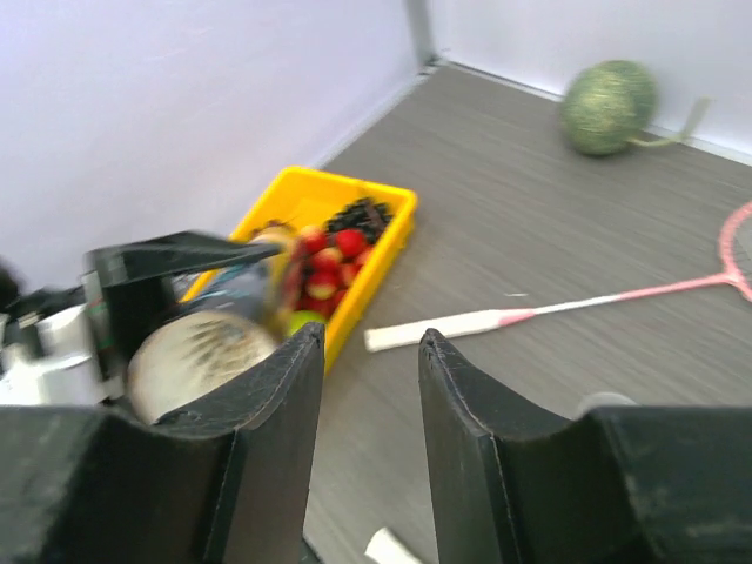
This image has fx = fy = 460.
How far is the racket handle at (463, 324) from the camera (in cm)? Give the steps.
True size ≈ 20.3 cm
Opposite edges: (366, 341), (531, 313)
Apparent size = √((531 − 366)² + (341 − 313)²) = 167 px
Depth = focal length × true size / apparent size = 460 × 20.3 / 167 = 55.9 cm
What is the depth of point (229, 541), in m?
0.066
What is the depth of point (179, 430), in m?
0.068
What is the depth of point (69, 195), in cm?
64.6
